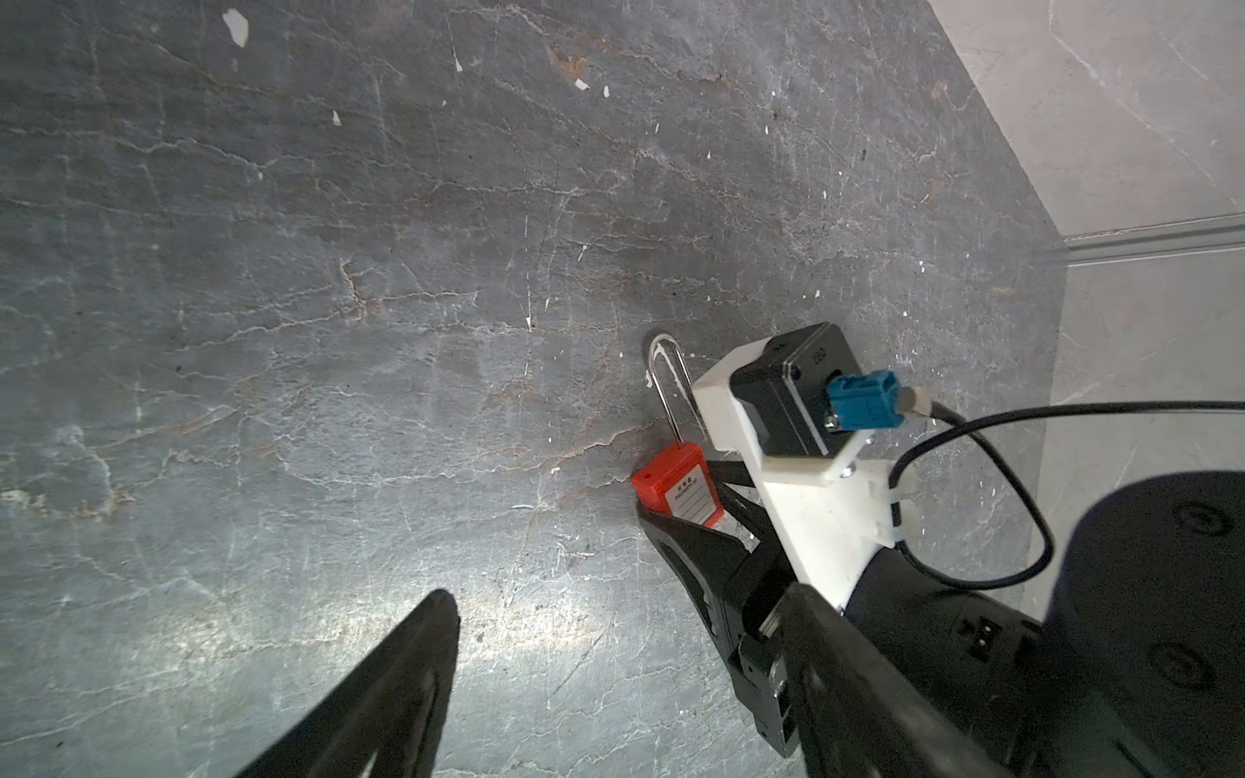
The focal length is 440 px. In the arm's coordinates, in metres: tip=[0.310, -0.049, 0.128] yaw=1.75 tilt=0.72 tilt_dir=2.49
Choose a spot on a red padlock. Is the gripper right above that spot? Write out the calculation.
Red padlock: at (676, 490)
Going straight down, the gripper lands at: (472, 492)
Gap right in the image ≈ 0.101 m
Gap up in the image ≈ -0.010 m
Image right, in the arm's axes = (cos(yaw), sin(yaw)) = (cos(1.75), sin(1.75)) = (-0.178, 0.984)
Image up, in the arm's axes = (-sin(yaw), cos(yaw)) = (-0.984, -0.178)
Move = gap right · image right + gap up · image up = 0.101 · (-0.178, 0.984) + (-0.010) · (-0.984, -0.178) = (-0.008, 0.101) m
Target = tip + move = (0.310, -0.049) + (-0.008, 0.101) = (0.302, 0.052) m
Length of the move = √((-0.008)² + 0.101²) = 0.101 m
Lined up (within 0.02 m)? 0.101 ≥ 0.02, so no
